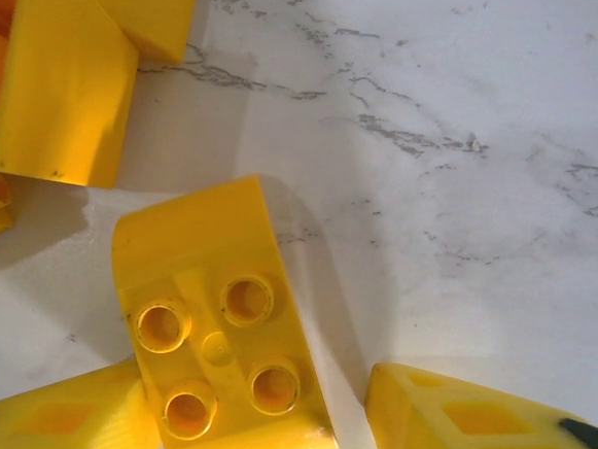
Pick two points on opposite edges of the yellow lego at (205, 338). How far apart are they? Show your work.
Physical size ≈ 3.1 cm
Edges: (137, 359), (297, 311)
Size in the image = √((297 − 137)² + (359 − 311)²) = 167 px
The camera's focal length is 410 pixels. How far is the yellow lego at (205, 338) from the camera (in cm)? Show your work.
Depth = focal length × physical size ÷ size in the image = 410 × 3.1 ÷ 167 = 7.6 cm
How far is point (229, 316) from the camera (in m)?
0.072
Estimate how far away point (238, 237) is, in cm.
7.3
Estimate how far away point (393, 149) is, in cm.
9.2
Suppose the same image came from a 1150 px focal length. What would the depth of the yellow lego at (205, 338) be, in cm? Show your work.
Depth = focal length × physical size ÷ size in the image = 1150 × 3.1 ÷ 167 = 21.3 cm
